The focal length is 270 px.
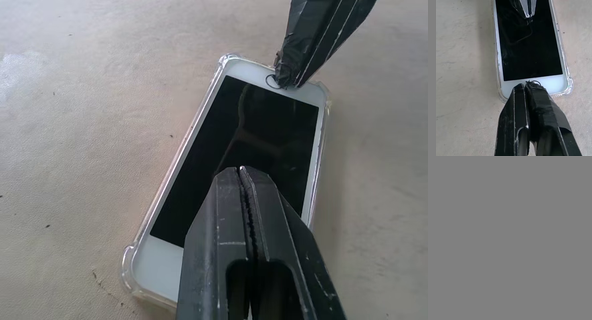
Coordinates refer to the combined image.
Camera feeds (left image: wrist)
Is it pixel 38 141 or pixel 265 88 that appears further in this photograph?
pixel 265 88

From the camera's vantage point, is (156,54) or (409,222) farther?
(156,54)

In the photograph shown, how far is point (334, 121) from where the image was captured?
13.6 cm

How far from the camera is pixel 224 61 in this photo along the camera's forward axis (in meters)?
0.149

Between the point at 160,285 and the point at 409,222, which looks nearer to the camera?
the point at 160,285

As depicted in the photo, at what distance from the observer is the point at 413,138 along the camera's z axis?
0.140 m

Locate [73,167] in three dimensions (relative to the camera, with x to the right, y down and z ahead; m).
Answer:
(-0.058, 0.003, 0.108)

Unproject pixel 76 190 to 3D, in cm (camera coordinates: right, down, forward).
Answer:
(-5.4, 1.2, 10.4)

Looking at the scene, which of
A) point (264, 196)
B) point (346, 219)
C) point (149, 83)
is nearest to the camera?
point (264, 196)

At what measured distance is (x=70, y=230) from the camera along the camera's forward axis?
96mm

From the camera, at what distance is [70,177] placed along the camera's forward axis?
0.347ft

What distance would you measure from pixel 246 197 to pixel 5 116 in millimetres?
113

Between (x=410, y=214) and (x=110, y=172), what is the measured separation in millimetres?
132

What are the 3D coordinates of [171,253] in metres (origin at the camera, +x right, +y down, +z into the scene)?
(-0.015, 0.032, 0.090)

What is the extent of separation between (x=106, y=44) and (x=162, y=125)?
0.063m

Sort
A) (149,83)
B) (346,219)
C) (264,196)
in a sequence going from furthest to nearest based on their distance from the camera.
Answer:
(149,83), (346,219), (264,196)

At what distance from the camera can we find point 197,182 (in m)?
0.108

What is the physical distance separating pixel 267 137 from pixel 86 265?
0.091 m

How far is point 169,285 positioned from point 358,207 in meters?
0.086

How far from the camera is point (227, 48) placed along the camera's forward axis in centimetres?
15.6

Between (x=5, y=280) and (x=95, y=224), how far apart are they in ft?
0.103

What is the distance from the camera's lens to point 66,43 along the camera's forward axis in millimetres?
141

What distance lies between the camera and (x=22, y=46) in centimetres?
13.6
